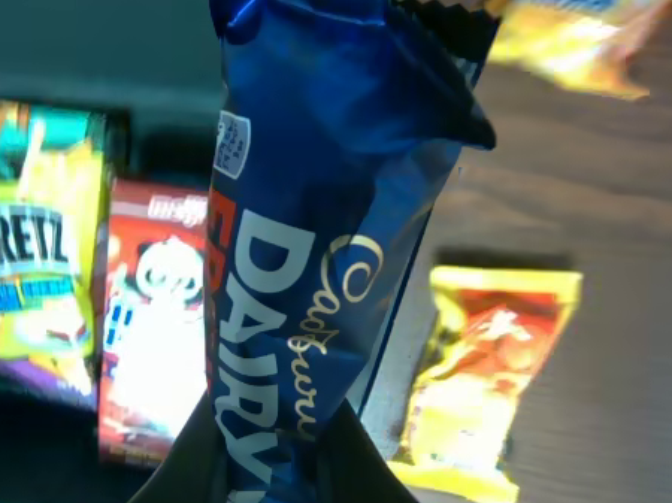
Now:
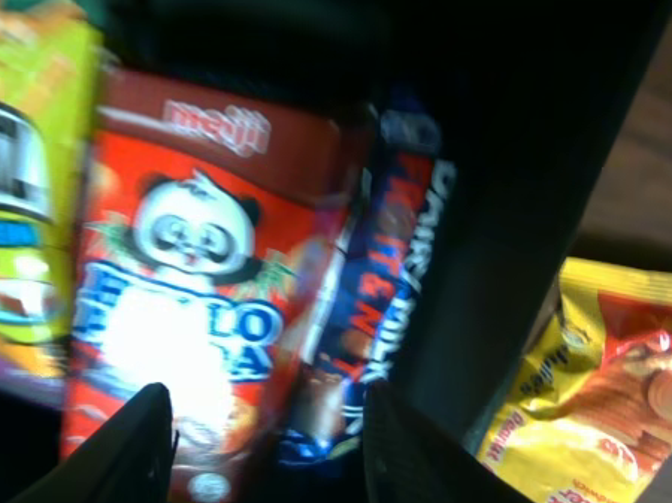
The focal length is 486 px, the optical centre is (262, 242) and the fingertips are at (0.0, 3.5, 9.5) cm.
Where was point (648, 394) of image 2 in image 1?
[499, 352]
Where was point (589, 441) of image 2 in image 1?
[470, 391]
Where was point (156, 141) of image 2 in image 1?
[147, 220]
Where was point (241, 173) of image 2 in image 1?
[196, 235]
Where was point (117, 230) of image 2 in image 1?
[126, 278]
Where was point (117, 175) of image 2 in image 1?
[124, 244]
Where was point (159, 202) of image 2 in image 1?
[150, 257]
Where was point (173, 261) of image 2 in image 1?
[161, 294]
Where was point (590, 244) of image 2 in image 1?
[450, 255]
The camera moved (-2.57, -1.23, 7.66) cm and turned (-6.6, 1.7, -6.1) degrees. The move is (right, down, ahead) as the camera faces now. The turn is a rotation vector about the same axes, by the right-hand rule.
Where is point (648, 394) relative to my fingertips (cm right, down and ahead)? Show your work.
Same point in image 1: (499, 352)
Lens distortion: small
With the camera's turn undone = (499, 352) rotated by (6.6, -1.7, 6.1) degrees = (467, 316)
Disparity in x = 467 - 648 = -181 px
Pixels from centre = 467 - 262 = 205 px
Depth = (focal length * move right - pixels from centre * move ahead) / disparity = (486 * (-2.57) - 205 * 7.66) / (-181) = (-1249.02 - 1570.3) / (-181) = -2819.32 / (-181) = 15.6 cm
Right of the camera ~ 12.6 cm
Down from the camera ~ 4.9 cm
Offset = (right, down, depth) - fingertips = (12.6, 4.9, 15.6) - (0.0, 3.5, 9.5) = (12.6, 1.4, 6.1) cm
If I closed now, would that point be between the fingertips? no
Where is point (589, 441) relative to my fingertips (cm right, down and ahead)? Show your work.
Same point in image 1: (470, 391)
Lens distortion: small
With the camera's turn undone = (470, 391) rotated by (6.6, -1.7, 6.1) degrees = (434, 350)
Disparity in x = 434 - 589 = -155 px
Pixels from centre = 434 - 262 = 172 px
Depth = (focal length * move right - pixels from centre * move ahead) / disparity = (486 * (-2.57) - 172 * 7.66) / (-155) = (-1249.02 - 1317.52) / (-155) = -2566.54 / (-155) = 16.6 cm
Right of the camera ~ 11.3 cm
Down from the camera ~ 6.9 cm
Offset = (right, down, depth) - fingertips = (11.3, 6.9, 16.6) - (0.0, 3.5, 9.5) = (11.3, 3.4, 7.1) cm
If I closed now, would that point be between the fingertips? no
